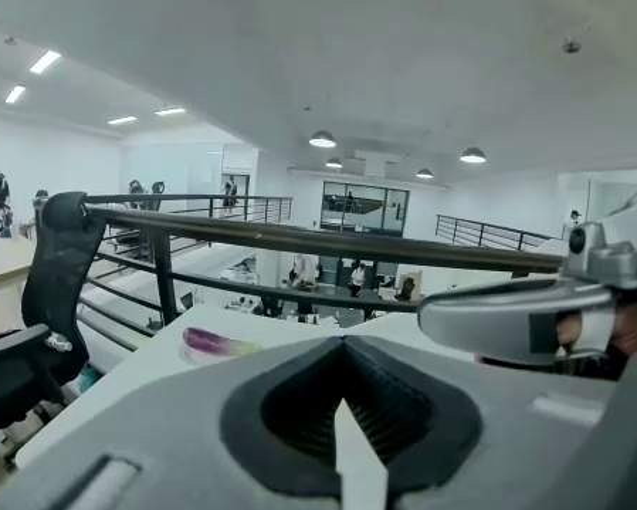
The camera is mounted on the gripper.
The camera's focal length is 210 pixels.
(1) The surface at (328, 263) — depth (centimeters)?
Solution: 853.9 cm
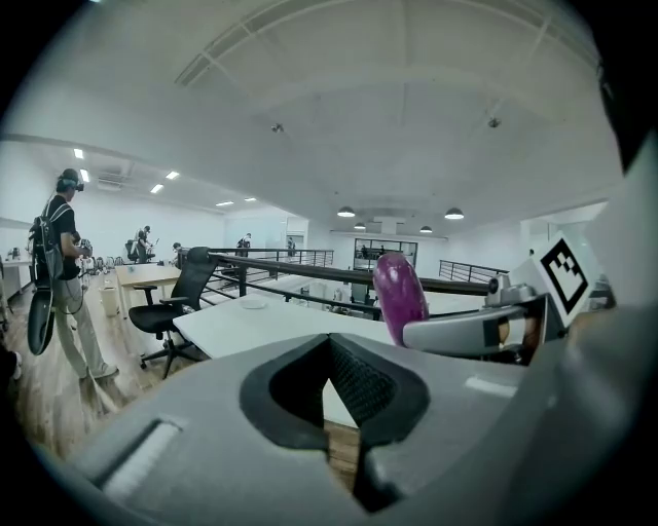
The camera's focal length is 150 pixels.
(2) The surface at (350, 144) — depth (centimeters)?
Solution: 279.0 cm
